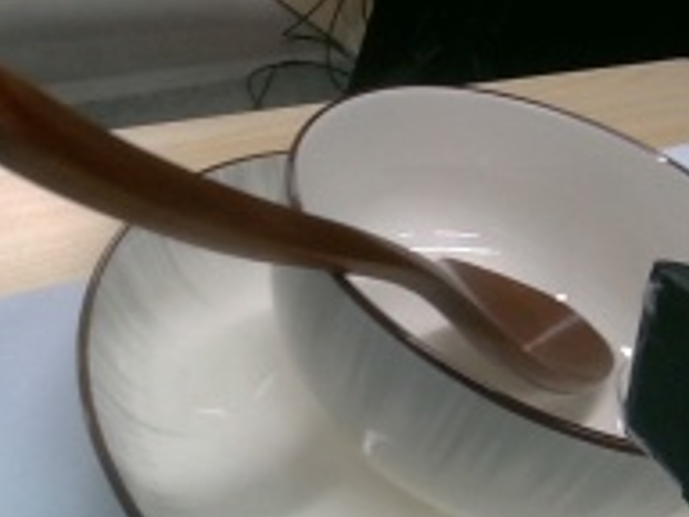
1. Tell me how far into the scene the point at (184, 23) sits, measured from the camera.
About 196.4 cm
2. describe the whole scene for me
A brown spoon rests in a white bowl with a dark rim, which sits in or on a wider white dish with a matching rim. They're on a light tabletop with a pale blue-grey area at the left, and some thin dark cables are visible in the background. A dark piece, probably part of the gripper, pokes in at the right edge.
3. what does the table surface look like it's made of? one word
Wood
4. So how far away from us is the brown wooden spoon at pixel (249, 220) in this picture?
About 11.5 cm
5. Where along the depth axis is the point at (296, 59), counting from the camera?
About 201.7 cm
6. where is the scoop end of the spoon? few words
inside the upper white bowl
